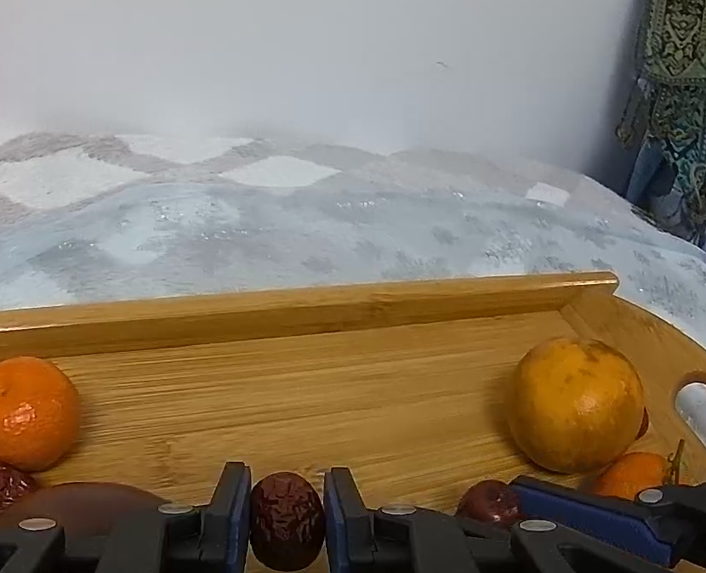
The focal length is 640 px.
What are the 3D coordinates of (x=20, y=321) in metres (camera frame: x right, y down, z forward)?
(-0.122, 0.012, 0.212)

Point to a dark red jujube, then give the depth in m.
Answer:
(287,530), 0.123 m

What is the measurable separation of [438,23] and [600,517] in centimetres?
49.2

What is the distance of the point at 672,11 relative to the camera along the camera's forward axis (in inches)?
22.50

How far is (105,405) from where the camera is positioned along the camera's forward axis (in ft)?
0.689

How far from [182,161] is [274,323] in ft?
0.785

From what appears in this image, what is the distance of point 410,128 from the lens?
0.602m

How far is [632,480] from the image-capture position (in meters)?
0.198

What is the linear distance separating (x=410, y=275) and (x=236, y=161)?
0.193 meters

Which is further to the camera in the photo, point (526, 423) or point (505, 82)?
point (505, 82)

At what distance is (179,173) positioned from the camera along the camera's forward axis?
422 millimetres

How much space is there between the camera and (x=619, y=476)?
202mm

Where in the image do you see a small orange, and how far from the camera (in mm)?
[630, 473], 201 mm

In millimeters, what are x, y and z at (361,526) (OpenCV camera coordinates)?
(2, 41, 105)

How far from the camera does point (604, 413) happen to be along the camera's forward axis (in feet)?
0.673

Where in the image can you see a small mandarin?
(25, 412)

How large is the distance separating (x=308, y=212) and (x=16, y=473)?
0.262 meters

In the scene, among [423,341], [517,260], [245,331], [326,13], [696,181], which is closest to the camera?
[245,331]

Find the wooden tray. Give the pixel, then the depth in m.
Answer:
[208,314], 0.242 m

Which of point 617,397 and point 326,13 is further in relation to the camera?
point 326,13

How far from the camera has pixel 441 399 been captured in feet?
0.824

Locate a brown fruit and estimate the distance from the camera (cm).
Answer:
[91,507], 12.8 cm
